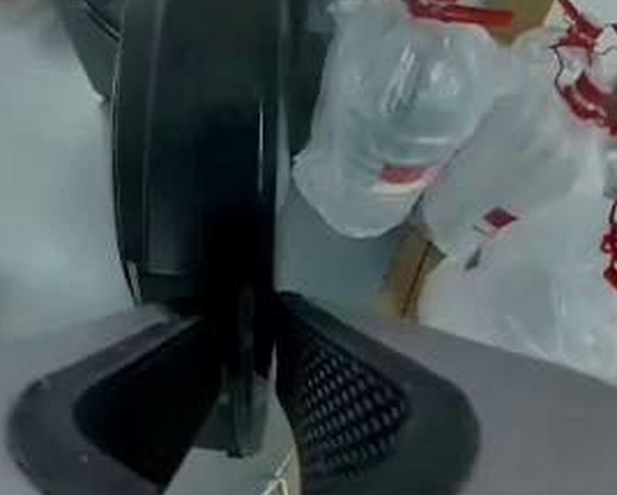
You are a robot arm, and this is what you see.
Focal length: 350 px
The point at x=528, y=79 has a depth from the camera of 51.2 cm.
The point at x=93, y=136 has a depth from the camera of 77.3 cm.
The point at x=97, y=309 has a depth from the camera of 66.6 cm.
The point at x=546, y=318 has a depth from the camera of 47.7 cm.
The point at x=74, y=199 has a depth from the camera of 72.3 cm.
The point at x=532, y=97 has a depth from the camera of 51.7 cm.
